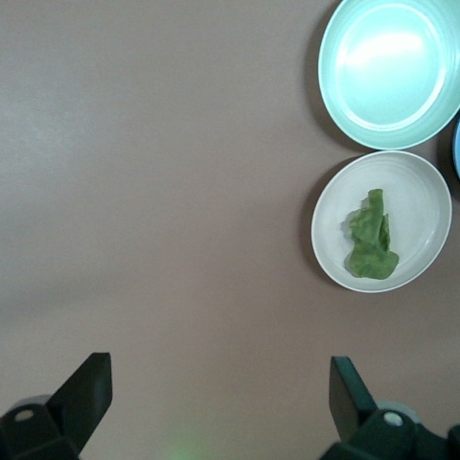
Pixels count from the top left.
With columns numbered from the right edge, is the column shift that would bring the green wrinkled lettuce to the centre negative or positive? positive
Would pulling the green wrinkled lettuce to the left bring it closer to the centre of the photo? yes
